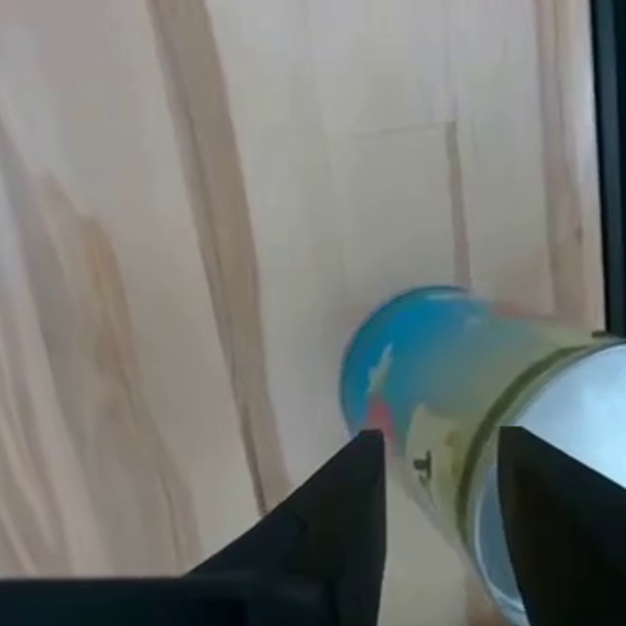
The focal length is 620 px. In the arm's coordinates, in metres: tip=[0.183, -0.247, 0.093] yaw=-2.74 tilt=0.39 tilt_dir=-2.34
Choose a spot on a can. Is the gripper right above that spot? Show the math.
Can: at (465, 368)
Where the gripper would land: (308, 352)
Gap right in the picture ≈ 0.019 m
Gap up in the picture ≈ 0.008 m (measured in the arm's xy plane; from this camera angle, the point appears below the landing spot)
Picture right, in the arm's axes = (cos(yaw), sin(yaw)) = (cos(-2.74), sin(-2.74)) = (-0.920, -0.391)
Picture up, in the arm's axes = (-sin(yaw), cos(yaw)) = (0.391, -0.920)
Move = gap right × picture right + gap up × picture up = 0.019 × (-0.920, -0.391) + 0.008 × (0.391, -0.920) = (-0.014, -0.015) m
Goal = tip + move = (0.183, -0.247) + (-0.014, -0.015) = (0.169, -0.262) m
Distance to move = √((-0.014)² + (-0.015)²) = 0.021 m
Lined up (within 0.02 m)? 0.021 ≥ 0.02, so no
